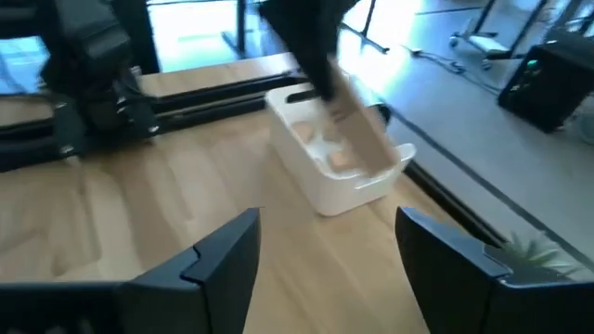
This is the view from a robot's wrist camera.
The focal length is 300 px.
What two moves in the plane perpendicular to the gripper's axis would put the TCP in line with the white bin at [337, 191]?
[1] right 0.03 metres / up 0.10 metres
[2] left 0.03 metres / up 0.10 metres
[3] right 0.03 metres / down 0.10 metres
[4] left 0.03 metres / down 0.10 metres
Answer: [3] right 0.03 metres / down 0.10 metres
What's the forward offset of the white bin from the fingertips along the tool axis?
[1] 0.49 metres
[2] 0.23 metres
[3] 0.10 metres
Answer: [2] 0.23 metres
